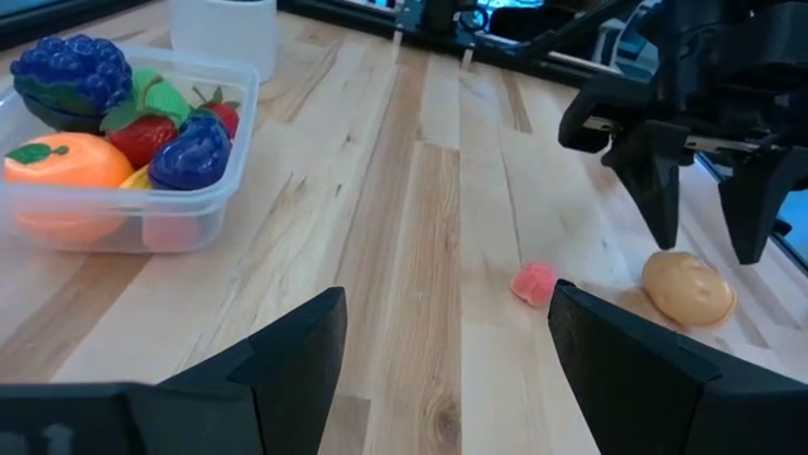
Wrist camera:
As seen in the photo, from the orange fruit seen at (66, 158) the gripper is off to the right.
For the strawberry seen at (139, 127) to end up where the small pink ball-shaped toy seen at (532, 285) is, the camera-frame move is 22 cm to the right, 9 cm down and 4 cm forward.
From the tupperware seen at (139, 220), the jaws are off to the right as seen in the photo.
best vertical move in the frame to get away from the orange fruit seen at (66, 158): down
